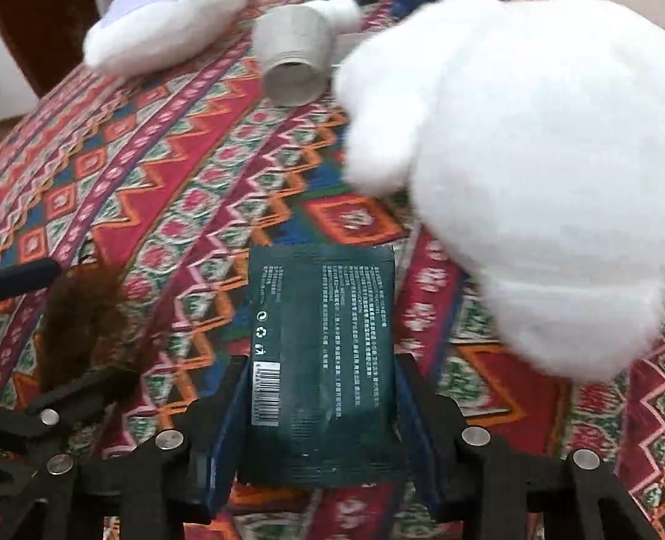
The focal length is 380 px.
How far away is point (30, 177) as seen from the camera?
29.5 cm

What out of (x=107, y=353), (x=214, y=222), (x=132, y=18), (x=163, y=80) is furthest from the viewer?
(x=163, y=80)

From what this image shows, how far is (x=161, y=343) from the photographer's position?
0.171 metres

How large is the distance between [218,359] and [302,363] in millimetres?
62

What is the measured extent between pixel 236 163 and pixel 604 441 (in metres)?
0.254

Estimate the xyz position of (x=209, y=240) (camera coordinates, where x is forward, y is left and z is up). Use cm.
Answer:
(20.3, 6.7, 1.6)

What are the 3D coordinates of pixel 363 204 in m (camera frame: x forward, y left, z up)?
(0.198, -0.016, 0.034)

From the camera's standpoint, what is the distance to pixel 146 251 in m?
0.206

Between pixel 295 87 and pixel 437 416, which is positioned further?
pixel 295 87

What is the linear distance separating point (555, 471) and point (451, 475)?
0.025 meters

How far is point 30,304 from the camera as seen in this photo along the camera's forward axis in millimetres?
199

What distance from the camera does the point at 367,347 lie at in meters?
0.121

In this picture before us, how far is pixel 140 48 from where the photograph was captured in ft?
0.923

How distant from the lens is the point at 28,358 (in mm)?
176

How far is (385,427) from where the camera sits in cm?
11.2

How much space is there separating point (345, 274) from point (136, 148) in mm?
238

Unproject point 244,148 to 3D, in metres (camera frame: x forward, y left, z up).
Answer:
(0.242, 0.058, 0.082)

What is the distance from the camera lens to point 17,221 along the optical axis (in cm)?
25.8

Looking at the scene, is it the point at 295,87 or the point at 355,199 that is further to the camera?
the point at 295,87

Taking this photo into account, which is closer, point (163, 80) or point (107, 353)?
point (107, 353)

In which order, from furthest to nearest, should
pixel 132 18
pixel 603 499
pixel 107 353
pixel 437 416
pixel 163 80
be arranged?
pixel 163 80 > pixel 132 18 > pixel 107 353 > pixel 437 416 > pixel 603 499

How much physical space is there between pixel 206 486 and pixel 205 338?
0.111 meters

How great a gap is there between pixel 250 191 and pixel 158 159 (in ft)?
0.318
